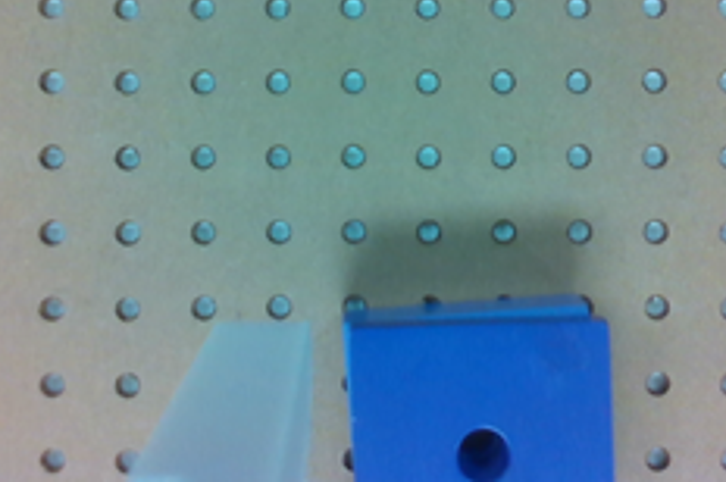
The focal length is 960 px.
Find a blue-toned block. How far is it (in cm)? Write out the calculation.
Location: (480, 389)
Edge pixels: (348, 388), (611, 388)
Span in pixels = 611 - 348 = 263 px
True span ≈ 8.0 cm
Distance = focal length * true span / span in pixels = 960 * 8.0 / 263 = 29.2 cm
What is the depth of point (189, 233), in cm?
32.6
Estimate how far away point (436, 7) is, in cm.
32.7
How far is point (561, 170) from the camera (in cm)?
32.6
